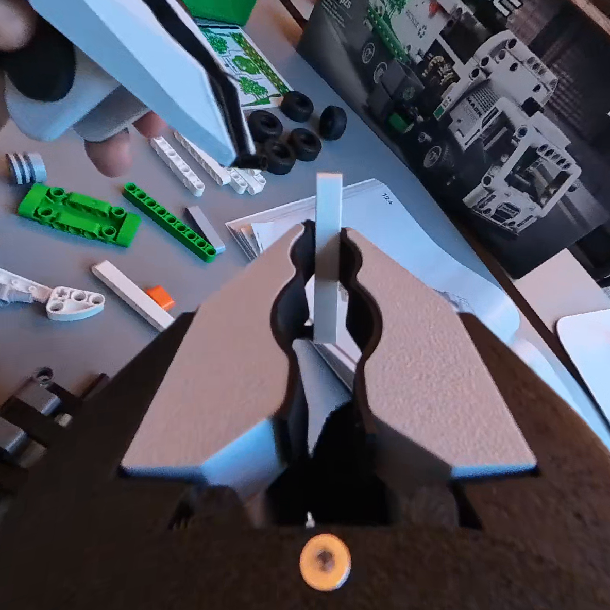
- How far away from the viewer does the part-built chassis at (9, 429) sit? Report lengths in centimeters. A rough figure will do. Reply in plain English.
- Along the camera's viewing axis, the part-built chassis at (9, 429) is 17 cm out.
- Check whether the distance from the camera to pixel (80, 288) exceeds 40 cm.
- No
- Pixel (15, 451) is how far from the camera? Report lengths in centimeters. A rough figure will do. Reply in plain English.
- From where the picture was taken, pixel (15, 451) is about 17 cm away.
